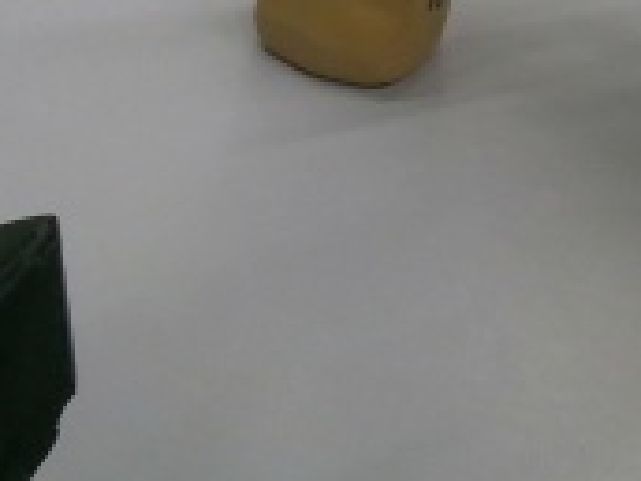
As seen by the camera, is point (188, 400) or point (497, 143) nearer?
point (188, 400)

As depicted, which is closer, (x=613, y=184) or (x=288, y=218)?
(x=288, y=218)

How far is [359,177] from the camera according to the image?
254mm

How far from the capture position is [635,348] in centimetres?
21.7

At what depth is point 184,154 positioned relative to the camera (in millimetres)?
250

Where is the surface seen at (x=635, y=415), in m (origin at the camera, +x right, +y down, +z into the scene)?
(0.078, 0.043, 0.200)

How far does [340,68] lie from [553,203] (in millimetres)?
87

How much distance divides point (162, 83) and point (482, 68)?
0.124m

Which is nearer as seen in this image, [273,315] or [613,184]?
[273,315]

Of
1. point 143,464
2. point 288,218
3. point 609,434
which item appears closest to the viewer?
point 143,464

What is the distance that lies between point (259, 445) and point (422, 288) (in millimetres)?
67

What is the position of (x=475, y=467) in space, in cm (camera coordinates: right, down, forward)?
(3.5, 5.1, 18.4)

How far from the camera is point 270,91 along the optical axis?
28.3cm

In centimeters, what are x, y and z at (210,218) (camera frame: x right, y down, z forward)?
(-3.1, -0.7, 23.2)

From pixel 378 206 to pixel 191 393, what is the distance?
8.7 cm

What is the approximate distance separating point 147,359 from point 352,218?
0.252ft

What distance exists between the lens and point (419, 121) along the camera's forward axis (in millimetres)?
281

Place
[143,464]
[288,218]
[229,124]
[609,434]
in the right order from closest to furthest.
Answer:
[143,464] < [609,434] < [288,218] < [229,124]

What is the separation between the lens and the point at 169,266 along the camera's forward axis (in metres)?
0.216

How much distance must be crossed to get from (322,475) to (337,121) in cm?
13.4

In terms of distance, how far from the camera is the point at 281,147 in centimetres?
26.0

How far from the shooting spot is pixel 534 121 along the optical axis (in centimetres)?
29.2

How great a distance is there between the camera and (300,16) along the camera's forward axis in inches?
10.90
